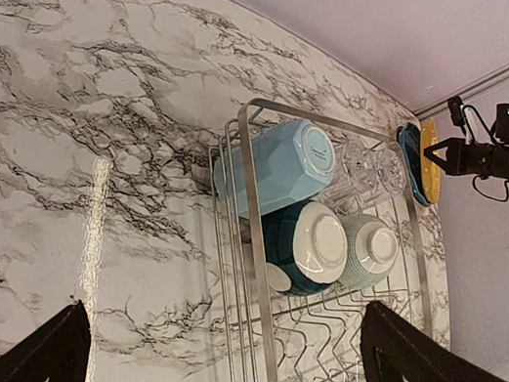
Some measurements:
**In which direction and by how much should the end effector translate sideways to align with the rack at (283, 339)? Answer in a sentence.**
The lateral offset of the rack at (283, 339) from the gripper fingertips is 75mm right.

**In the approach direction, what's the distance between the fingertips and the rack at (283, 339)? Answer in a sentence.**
The fingertips would draw level with the rack at (283, 339) after a forward move of 168mm.

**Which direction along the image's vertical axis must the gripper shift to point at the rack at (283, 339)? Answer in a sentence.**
Aiming the end effector at the rack at (283, 339) requires, in the camera image, a move down.

